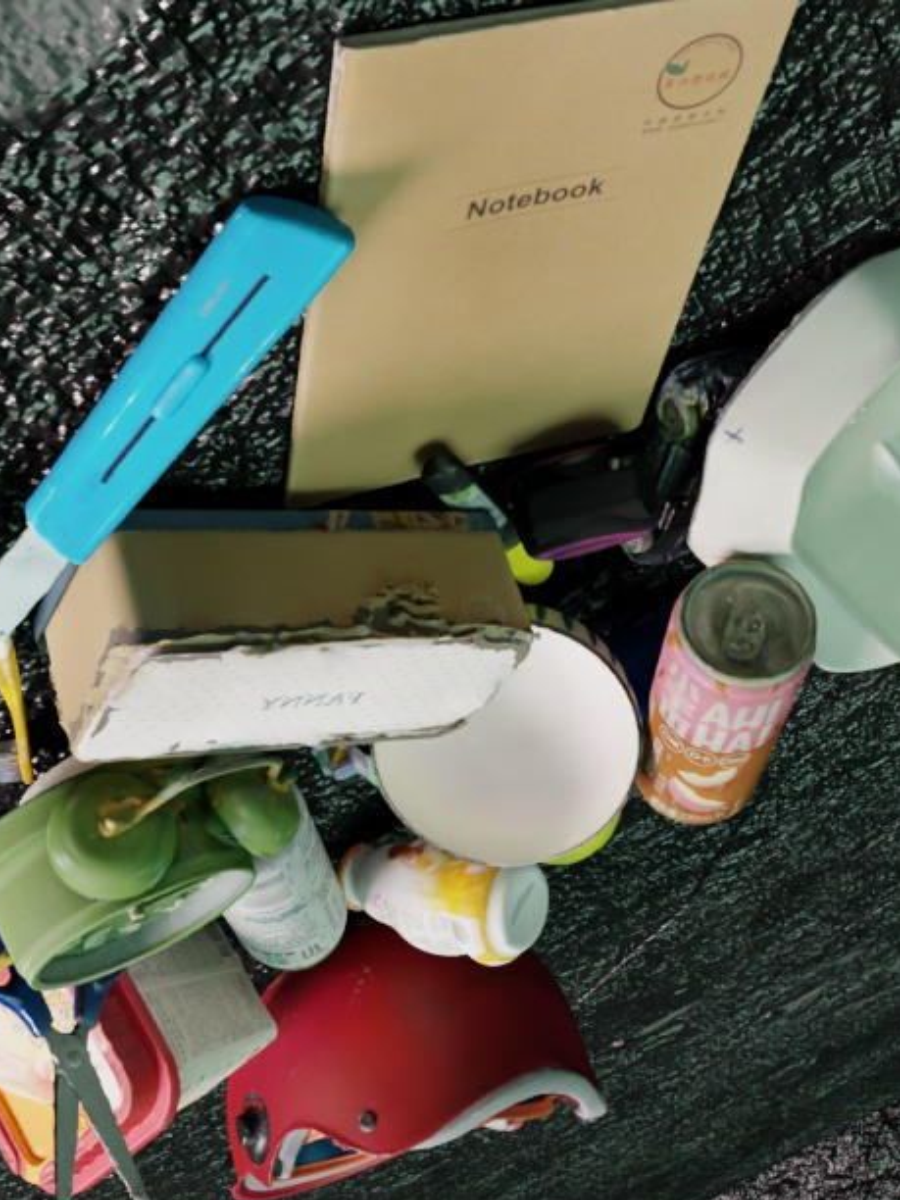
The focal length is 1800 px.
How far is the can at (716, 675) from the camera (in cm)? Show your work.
Edge pixels: (763, 560), (690, 824)
Actual size ≈ 11.5 cm
Apparent size = √((763 - 690)² + (824 - 560)²) = 274 px
Depth = focal length × actual size / apparent size = 1800 × 11.5 / 274 = 75.5 cm
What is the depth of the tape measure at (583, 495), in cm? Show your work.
Edge pixels: (508, 511), (644, 471)
Actual size ≈ 5.4 cm
Apparent size = √((644 - 508)² + (511 - 471)²) = 142 px
Depth = focal length × actual size / apparent size = 1800 × 5.4 / 142 = 68.5 cm
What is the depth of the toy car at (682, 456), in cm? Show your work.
Edge pixels: (719, 349), (640, 566)
Actual size ≈ 9.2 cm
Apparent size = √((719 - 640)² + (566 - 349)²) = 231 px
Depth = focal length × actual size / apparent size = 1800 × 9.2 / 231 = 71.7 cm
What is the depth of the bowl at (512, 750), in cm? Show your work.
Edge pixels: (407, 827), (621, 671)
Actual size ≈ 11.6 cm
Apparent size = √((621 - 407)² + (827 - 671)²) = 265 px
Depth = focal length × actual size / apparent size = 1800 × 11.6 / 265 = 78.8 cm
